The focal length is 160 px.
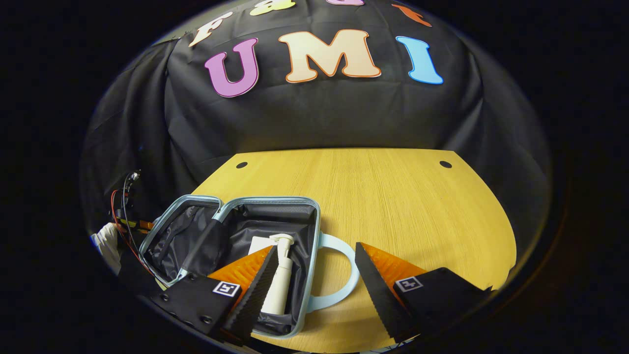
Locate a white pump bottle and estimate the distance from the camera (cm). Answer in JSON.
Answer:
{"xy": [280, 280], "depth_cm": 20.5}

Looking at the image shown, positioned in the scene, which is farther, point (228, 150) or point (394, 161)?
point (228, 150)

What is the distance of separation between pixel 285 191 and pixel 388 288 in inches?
17.10

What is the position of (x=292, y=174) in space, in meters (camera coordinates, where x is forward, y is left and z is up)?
(0.553, 0.081, 0.026)

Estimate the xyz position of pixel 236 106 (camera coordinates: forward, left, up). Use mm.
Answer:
(555, 348, 375)

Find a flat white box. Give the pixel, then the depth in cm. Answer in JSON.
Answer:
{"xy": [260, 243], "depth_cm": 29.7}

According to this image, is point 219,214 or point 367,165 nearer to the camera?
point 219,214

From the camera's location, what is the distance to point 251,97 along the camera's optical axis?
52.9 centimetres

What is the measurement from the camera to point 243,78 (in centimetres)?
45.8

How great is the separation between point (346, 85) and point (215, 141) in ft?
2.275

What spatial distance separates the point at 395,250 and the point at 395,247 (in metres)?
0.011

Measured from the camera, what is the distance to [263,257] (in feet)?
0.391

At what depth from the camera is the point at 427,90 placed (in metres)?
0.412

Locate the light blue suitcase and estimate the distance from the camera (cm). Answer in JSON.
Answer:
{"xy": [268, 201], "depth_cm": 35.1}

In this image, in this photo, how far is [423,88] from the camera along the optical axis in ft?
1.359

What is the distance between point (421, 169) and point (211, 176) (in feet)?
2.970

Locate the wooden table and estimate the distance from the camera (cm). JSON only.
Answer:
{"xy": [393, 196], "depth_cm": 39.7}

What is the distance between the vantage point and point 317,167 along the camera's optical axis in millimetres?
572

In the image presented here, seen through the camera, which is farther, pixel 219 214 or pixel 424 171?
pixel 424 171

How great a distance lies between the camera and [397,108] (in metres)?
0.509

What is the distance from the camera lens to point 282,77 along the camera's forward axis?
1.549 ft
